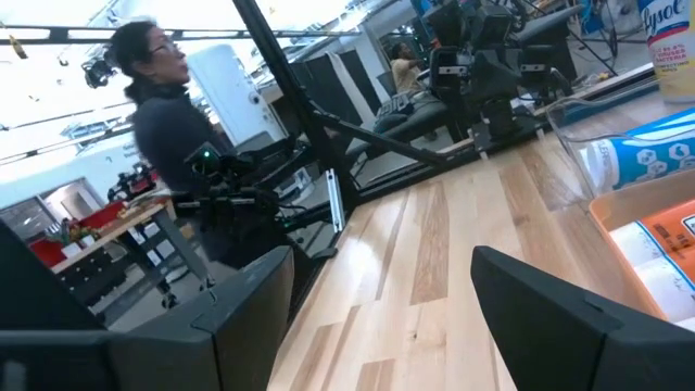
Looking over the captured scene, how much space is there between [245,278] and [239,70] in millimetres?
5393

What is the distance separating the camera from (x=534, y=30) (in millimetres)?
1070

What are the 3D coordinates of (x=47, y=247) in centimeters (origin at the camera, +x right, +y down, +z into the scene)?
(-215.8, 39.0, 249.0)

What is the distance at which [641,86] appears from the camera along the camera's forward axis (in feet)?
1.946

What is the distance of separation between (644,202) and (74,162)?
537.1cm

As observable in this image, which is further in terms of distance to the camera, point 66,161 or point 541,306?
point 66,161

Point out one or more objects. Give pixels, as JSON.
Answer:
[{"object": "person", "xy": [164, 142]}]

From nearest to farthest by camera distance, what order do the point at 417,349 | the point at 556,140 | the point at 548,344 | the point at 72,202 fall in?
the point at 548,344, the point at 417,349, the point at 556,140, the point at 72,202

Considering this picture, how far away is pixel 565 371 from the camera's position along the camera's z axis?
65 millimetres

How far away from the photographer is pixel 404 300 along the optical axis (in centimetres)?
43.0

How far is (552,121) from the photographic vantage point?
25.65 inches

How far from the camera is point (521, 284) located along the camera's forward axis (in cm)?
7.8

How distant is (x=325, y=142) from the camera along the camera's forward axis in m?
0.813

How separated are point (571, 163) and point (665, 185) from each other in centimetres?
25.4

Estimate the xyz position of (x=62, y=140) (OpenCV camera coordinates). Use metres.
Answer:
(-3.469, -0.633, 4.213)

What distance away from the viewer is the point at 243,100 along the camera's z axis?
16.174ft

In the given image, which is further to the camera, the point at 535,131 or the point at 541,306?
the point at 535,131

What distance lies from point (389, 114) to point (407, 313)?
0.976 meters
